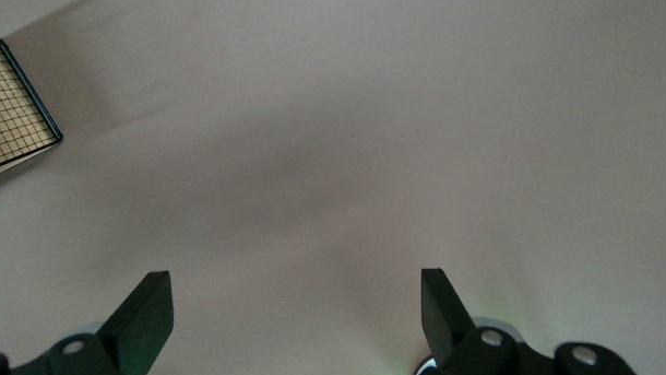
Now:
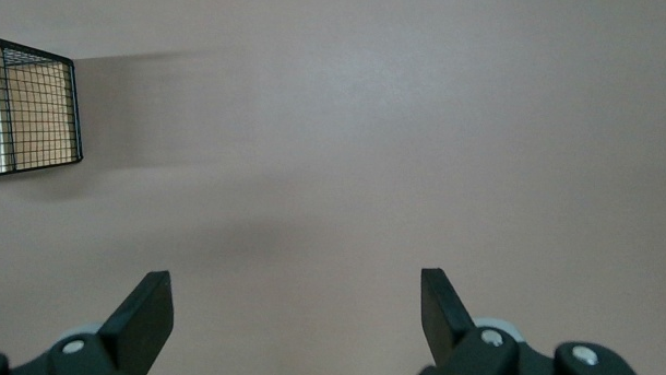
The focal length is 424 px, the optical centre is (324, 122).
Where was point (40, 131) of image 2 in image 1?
[2, 121]
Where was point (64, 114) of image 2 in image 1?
[21, 97]
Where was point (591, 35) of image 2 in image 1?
out of view
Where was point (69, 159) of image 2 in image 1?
[46, 141]
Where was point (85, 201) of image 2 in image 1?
[87, 177]
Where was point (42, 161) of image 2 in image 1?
[16, 151]
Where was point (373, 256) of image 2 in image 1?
[398, 132]
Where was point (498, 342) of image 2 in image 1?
on the gripper
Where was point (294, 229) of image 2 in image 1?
[303, 132]
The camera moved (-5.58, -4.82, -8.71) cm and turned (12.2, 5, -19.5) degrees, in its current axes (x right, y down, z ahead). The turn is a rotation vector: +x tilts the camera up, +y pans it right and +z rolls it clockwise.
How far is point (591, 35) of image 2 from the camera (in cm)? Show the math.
Same point in image 1: out of view, so can't triangulate
Depth ≈ 65.9 cm
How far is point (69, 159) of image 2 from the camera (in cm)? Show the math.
Same point in image 1: (46, 141)
Lens distortion: small
With the camera's turn undone = (46, 141) rotated by (-12.2, -5, 19.5) degrees = (-18, 127)
Shift in x = -18 − 69 = -87 px
Pixels from centre = -18 − 324 = -342 px
Depth = (focal length × move right − pixels from centre × move ahead) / shift = (424 × (-5.58) − (-342) × (-8.71)) / (-87) = (-2365.92 − 2978.82) / (-87) = -5344.74 / (-87) = 61.4 cm
